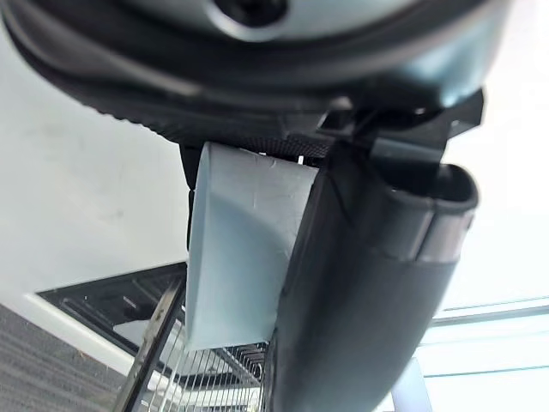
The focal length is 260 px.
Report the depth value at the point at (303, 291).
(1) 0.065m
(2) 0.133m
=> 1
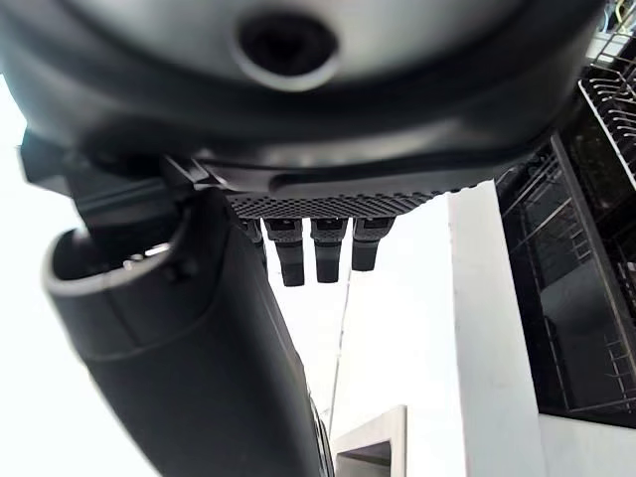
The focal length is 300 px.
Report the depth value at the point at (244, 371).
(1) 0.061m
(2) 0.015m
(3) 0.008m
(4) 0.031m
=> 1
